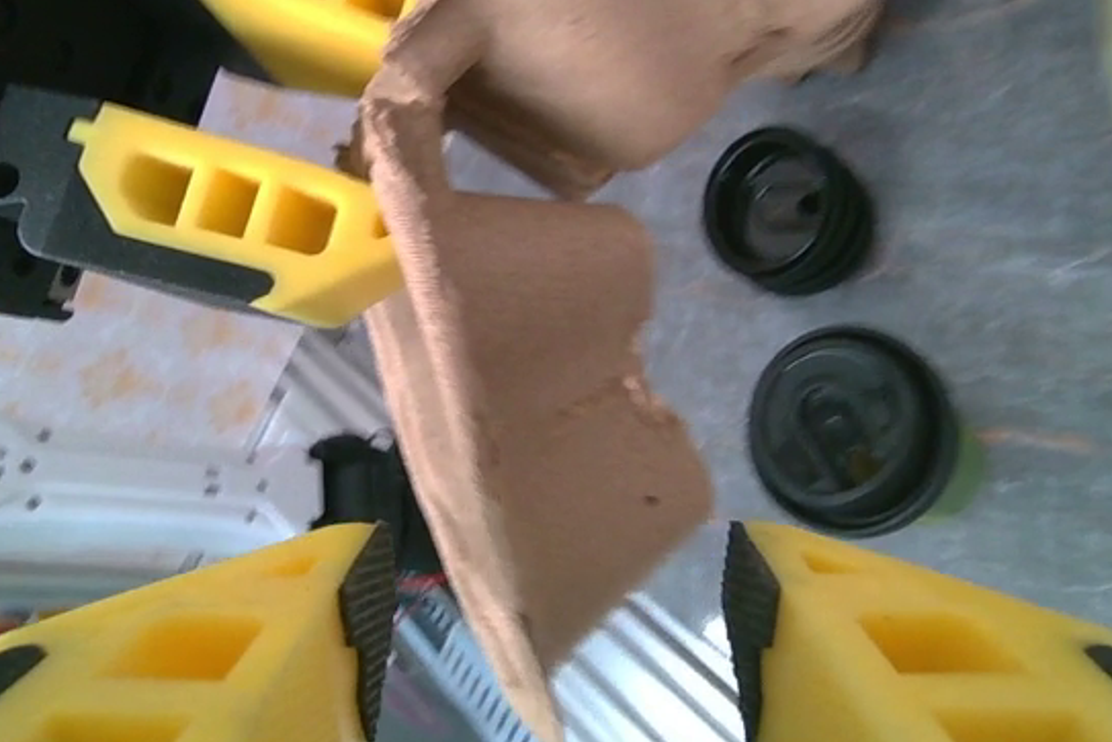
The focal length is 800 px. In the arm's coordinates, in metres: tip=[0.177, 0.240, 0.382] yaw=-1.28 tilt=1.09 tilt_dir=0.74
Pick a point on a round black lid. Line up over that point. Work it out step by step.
Round black lid: at (854, 425)
Going straight down, the gripper lands at: (1096, 637)
Gap right in the image ~ -0.048 m
Gap up in the image ~ 0.077 m
Image right, in the arm's axes = (cos(yaw), sin(yaw)) = (cos(-1.28), sin(-1.28)) = (0.287, -0.958)
Image up, in the arm's axes = (-sin(yaw), cos(yaw)) = (0.958, 0.287)
Move = gap right * image right + gap up * image up = -0.048 * (0.287, -0.958) + 0.077 * (0.958, 0.287) = (0.060, 0.068) m
Target = tip + move = (0.177, 0.240) + (0.060, 0.068) = (0.237, 0.308) m
Length of the move = sqrt(0.060**2 + 0.068**2) = 0.091 m
Lined up to begin with (within 0.02 m)? 0.091 >= 0.02, so no
